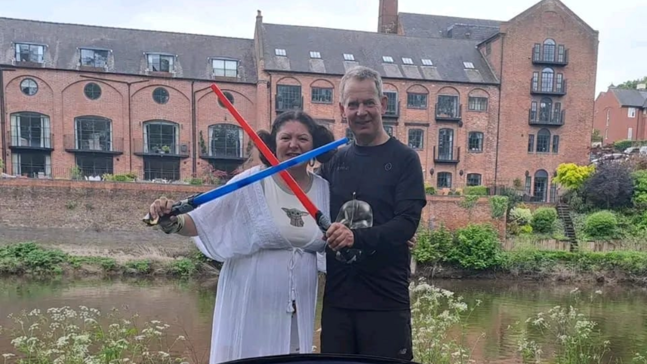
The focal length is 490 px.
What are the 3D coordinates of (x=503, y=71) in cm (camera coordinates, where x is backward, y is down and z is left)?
(-2291, -522, -847)

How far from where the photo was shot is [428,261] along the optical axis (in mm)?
14625

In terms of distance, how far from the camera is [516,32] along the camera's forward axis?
75.5ft

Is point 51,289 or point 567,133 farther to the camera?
point 567,133

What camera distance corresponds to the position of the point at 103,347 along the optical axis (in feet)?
10.2

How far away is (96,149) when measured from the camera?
20.4 meters

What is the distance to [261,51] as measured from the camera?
70.0 feet

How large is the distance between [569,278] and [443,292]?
1290 cm

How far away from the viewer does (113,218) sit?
54.6 ft

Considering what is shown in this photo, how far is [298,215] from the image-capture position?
186 centimetres

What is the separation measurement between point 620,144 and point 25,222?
35.4 m

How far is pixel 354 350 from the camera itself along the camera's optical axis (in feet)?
6.18

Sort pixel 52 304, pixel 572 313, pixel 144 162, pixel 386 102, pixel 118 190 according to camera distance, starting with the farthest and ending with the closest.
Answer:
pixel 144 162 > pixel 118 190 > pixel 52 304 > pixel 572 313 > pixel 386 102

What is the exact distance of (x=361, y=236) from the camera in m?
1.67

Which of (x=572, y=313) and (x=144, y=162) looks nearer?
(x=572, y=313)

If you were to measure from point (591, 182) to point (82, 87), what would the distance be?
21.2m

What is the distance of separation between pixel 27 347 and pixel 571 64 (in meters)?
25.5

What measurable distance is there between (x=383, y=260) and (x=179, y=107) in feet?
67.7

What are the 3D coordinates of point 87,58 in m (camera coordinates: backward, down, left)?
(-20.61, -5.24, 9.99)

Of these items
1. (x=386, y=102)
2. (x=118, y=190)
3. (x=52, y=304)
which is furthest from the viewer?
(x=118, y=190)

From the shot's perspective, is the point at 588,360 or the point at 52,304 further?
the point at 52,304

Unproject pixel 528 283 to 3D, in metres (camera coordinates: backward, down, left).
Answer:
(-14.44, 3.00, -6.07)

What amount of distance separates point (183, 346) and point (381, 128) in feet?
19.0
